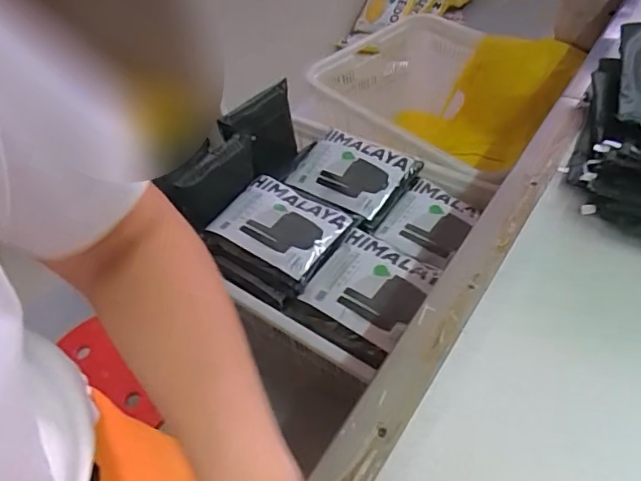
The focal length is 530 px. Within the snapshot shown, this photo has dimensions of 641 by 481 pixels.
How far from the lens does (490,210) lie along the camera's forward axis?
636mm

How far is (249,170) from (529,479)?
0.901 metres

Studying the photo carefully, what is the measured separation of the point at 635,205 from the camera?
551 millimetres

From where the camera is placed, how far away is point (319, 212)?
3.957ft

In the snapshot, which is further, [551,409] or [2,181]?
[551,409]

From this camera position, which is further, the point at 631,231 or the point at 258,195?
the point at 258,195

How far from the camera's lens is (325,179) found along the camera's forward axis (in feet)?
4.341

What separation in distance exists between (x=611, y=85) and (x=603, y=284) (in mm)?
336

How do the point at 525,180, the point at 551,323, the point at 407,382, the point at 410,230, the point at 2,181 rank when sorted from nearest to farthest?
the point at 2,181 < the point at 407,382 < the point at 551,323 < the point at 525,180 < the point at 410,230

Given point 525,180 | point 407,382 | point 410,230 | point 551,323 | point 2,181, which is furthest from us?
point 410,230

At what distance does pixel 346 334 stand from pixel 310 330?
0.261 ft

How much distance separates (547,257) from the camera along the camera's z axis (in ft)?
1.869

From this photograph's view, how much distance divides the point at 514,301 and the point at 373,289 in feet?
1.645

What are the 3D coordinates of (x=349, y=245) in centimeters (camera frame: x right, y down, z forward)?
(6.3, 1.0, 112.7)

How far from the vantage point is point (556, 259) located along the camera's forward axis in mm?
567

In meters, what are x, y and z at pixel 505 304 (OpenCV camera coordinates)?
(0.194, 0.067, 0.545)

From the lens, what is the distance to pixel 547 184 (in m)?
0.639

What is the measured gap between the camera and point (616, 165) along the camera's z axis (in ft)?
1.837

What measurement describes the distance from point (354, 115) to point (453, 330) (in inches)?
41.43

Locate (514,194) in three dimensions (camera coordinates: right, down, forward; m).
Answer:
(0.241, -0.058, 0.642)

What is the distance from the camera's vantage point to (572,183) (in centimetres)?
62.3

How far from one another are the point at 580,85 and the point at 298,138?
89.4cm

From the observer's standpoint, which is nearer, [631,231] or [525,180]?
[631,231]
